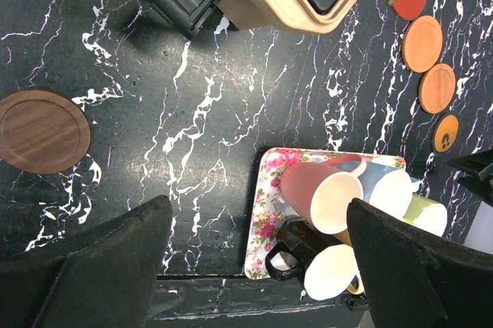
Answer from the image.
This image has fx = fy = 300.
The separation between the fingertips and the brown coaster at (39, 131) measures 285 mm.
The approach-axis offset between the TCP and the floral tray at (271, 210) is 160 mm.
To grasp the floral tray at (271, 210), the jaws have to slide right.
